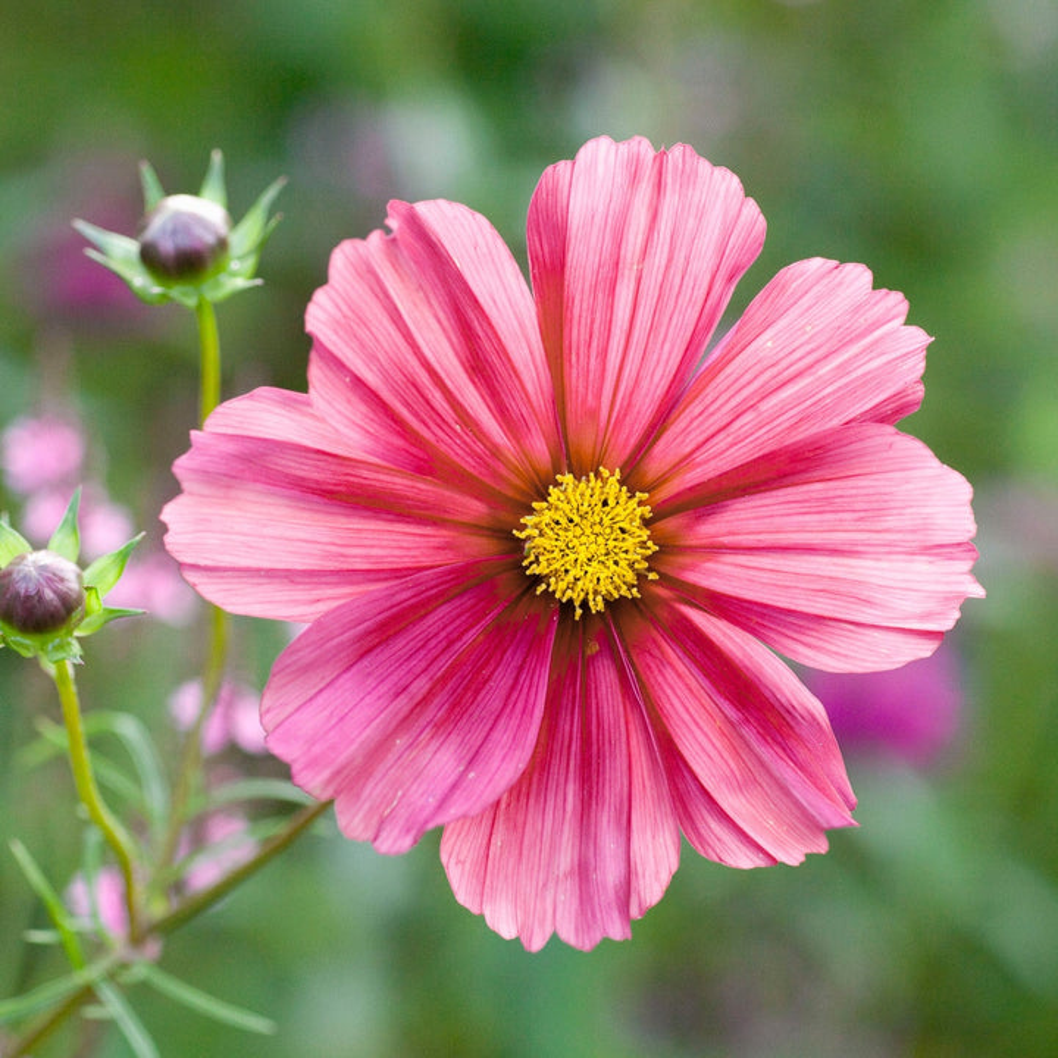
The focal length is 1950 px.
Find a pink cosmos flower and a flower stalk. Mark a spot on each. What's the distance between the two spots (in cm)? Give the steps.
Pink cosmos flower: pixel (581, 538), depth ~ 18.5 cm
Flower stalk: pixel (94, 794), depth ~ 17.4 cm
Difference across the image ~ 4.9 cm
Depth difference = 18.5 - 17.4 = 1.1 cm
Distance = sqrt(difference across the image**2 + depth difference**2) = sqrt(4.9**2 + 1.1**2) = 5.0 cm
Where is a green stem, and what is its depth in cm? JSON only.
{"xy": [216, 614], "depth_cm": 18.9}
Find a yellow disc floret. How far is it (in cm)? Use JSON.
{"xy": [588, 541], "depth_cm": 18.4}
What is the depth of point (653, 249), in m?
0.181
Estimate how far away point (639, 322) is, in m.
0.183
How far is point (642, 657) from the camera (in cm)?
18.7
